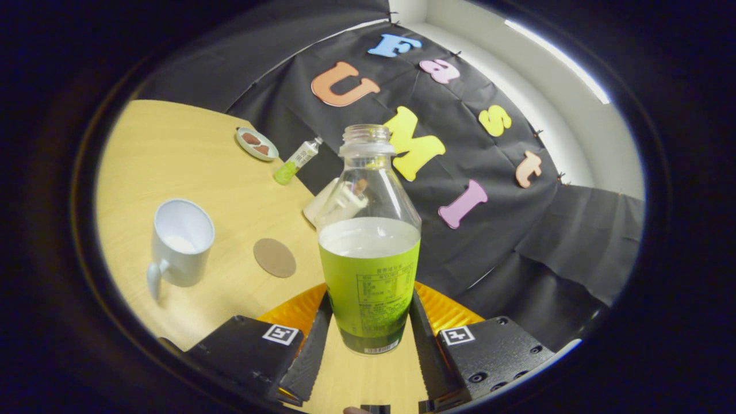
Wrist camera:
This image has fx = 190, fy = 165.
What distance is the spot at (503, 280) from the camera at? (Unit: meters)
0.669
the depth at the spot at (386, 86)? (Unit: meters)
0.726
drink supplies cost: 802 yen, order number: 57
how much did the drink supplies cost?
802 yen
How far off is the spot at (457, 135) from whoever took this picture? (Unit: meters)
0.780
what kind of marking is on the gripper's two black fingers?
black and white square tags
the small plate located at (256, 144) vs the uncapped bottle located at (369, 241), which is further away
small plate
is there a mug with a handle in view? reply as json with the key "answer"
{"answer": "yes"}
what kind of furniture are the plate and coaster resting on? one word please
table
